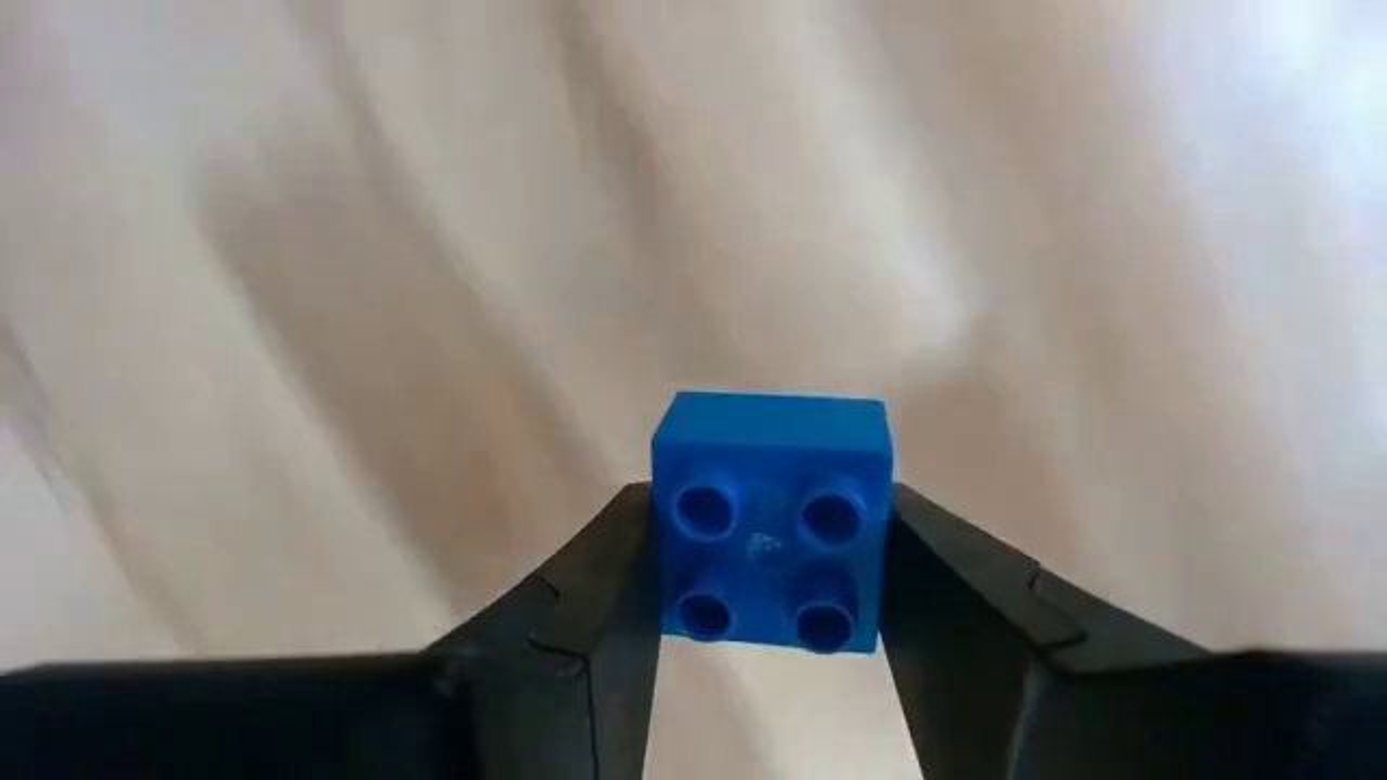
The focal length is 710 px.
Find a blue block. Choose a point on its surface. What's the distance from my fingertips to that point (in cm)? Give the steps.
Where the fingertips would meet: at (775, 512), depth ~ 10.9 cm
Blue block: at (768, 462), depth ~ 8.9 cm
Ahead = object depth - fingertip depth = 8.9 - 10.9 = -2.0 cm
Right of the fingertips ~ -0.3 cm
Down from the fingertips ~ -1.0 cm
Total distance = sqrt(ahead**2 + right**2 + down**2) = sqrt((-2.0)**2 + (-0.3)**2 + (-1.0)**2) = 2.3 cm
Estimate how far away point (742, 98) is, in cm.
14.4
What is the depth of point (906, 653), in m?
0.087
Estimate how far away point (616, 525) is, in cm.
8.9
